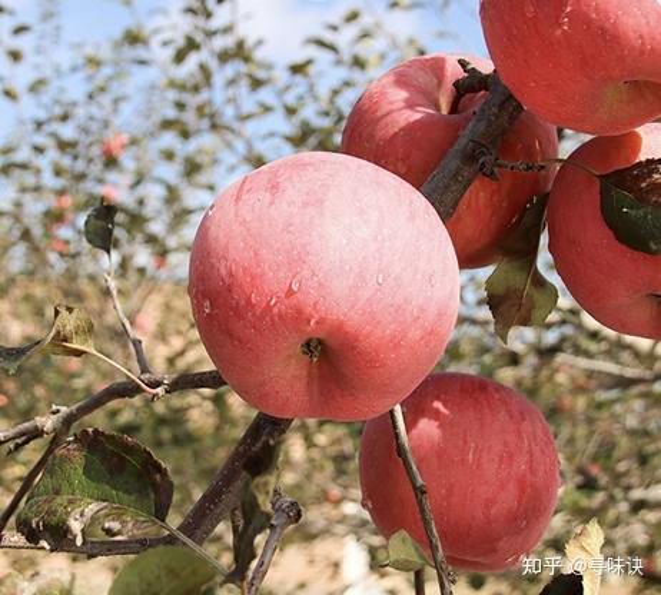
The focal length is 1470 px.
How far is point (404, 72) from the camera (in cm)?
60.4
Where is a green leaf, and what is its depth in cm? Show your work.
Pixel: (96, 491)
Opposite edges: (17, 515), (166, 471)
Size in pixels = √((166 - 17)² + (515 - 471)²) = 155 px
True size ≈ 4.9 cm
Distance = focal length × true size / size in pixels = 1470 × 4.9 / 155 = 46.5 cm
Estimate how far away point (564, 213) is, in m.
0.549
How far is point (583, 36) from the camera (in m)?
0.481
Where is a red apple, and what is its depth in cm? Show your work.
Pixel: (324, 288)
Opposite edges: (223, 193), (421, 379)
Size in pixels = √((421 - 223)² + (379 - 193)²) = 272 px
True size ≈ 8.4 cm
Distance = focal length × true size / size in pixels = 1470 × 8.4 / 272 = 45.4 cm
